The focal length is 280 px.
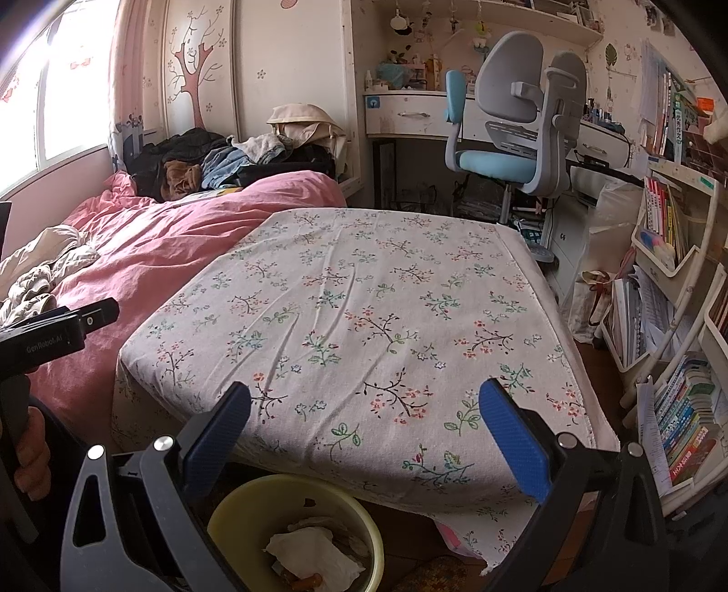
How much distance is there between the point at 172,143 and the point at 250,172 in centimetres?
85.0

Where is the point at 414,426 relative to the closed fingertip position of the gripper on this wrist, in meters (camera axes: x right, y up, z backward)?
(0.034, -0.048, -0.052)

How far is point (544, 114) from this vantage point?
0.490 m

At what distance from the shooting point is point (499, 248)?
425mm

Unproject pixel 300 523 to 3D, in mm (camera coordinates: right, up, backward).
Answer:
(-114, -391, -383)

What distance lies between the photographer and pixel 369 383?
0.220 m

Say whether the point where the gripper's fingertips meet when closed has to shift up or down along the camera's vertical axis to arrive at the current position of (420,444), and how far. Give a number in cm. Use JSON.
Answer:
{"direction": "down", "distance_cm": 5.6}

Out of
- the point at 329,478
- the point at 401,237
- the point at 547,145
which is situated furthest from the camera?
the point at 547,145

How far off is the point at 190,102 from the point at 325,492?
6.151 feet

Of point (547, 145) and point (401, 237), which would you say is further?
point (547, 145)

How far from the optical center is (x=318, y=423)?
188mm

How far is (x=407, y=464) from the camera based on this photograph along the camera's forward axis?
162 mm

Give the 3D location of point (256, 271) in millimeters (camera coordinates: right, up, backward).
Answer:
(-157, 51, -390)

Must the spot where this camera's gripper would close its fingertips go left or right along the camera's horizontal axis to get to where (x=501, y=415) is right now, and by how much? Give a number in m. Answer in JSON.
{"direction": "right", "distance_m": 0.049}

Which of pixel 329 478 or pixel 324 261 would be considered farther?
pixel 324 261

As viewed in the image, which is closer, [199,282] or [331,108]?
[199,282]

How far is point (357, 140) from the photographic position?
3.391 feet

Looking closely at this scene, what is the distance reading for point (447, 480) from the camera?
15.4 centimetres

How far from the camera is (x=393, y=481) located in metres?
0.164

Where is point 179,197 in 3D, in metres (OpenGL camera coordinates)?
(-0.775, 0.458, -0.932)

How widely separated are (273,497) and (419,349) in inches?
11.96

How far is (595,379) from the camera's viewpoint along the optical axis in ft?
2.198

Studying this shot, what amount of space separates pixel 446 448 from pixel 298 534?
0.346 metres

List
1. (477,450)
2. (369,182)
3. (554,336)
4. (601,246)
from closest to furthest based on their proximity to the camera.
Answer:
(477,450), (554,336), (601,246), (369,182)

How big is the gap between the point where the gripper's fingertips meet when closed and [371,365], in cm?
10.9

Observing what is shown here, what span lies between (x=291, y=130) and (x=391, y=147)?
64.7cm

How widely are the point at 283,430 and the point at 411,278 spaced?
0.246m
